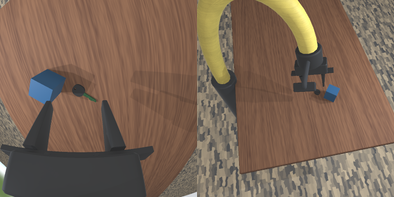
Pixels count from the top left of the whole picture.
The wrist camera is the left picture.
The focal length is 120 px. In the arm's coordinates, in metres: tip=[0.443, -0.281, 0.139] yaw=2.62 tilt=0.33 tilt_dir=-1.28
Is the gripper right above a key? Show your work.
Key: pixel (81, 92)
Going straight down, the gripper lands at: (90, 80)
Error right in the image ≈ -0.015 m
Error up in the image ≈ -0.022 m
Image right, in the arm's axes = (cos(yaw), sin(yaw)) = (cos(2.62), sin(2.62)) = (-0.867, 0.498)
Image up, in the arm's axes = (-sin(yaw), cos(yaw)) = (-0.498, -0.867)
Move = error right × image right + error up × image up = -0.015 × (-0.867, 0.498) + (-0.022) × (-0.498, -0.867) = (0.024, 0.012) m
Target = tip + move = (0.443, -0.281) + (0.024, 0.012) = (0.467, -0.269) m
Distance to move = √(0.024² + 0.012²) = 0.027 m
Lined up (within 0.02 m)? 0.027 ≥ 0.02, so no
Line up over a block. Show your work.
Block: pixel (46, 86)
Going straight down, the gripper lands at: (90, 80)
Error right in the image ≈ -0.055 m
Error up in the image ≈ 0.007 m (measured in the arm's xy plane; from this camera angle, the point appears below the landing spot)
Image right, in the arm's axes = (cos(yaw), sin(yaw)) = (cos(2.62), sin(2.62)) = (-0.867, 0.498)
Image up, in the arm's axes = (-sin(yaw), cos(yaw)) = (-0.498, -0.867)
Move = error right × image right + error up × image up = -0.055 × (-0.867, 0.498) + 0.007 × (-0.498, -0.867) = (0.044, -0.033) m
Target = tip + move = (0.443, -0.281) + (0.044, -0.033) = (0.487, -0.314) m
Distance to move = √(0.044² + (-0.033)²) = 0.055 m
Lined up already (within 0.02 m)? 0.055 ≥ 0.02, so no
